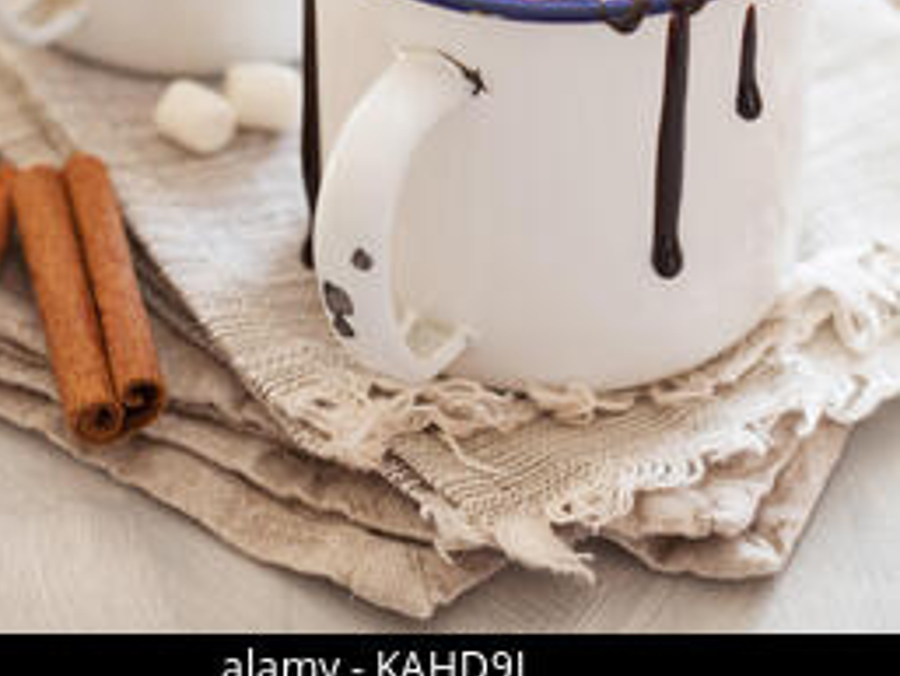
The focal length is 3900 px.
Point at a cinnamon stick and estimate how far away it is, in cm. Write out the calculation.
Location: (64, 306)
Endpoints: (33, 169), (99, 443)
Size in the image = √((99 − 33)² + (443 − 169)²) = 282 px
Real size ≈ 4.5 cm
Distance from the camera = focal length × real size / size in the image = 3900 × 4.5 / 282 = 62.2 cm
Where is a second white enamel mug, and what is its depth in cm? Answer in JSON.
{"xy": [548, 141], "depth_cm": 58.6}
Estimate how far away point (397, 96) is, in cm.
57.8
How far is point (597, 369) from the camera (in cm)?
61.2
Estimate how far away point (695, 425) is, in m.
0.612
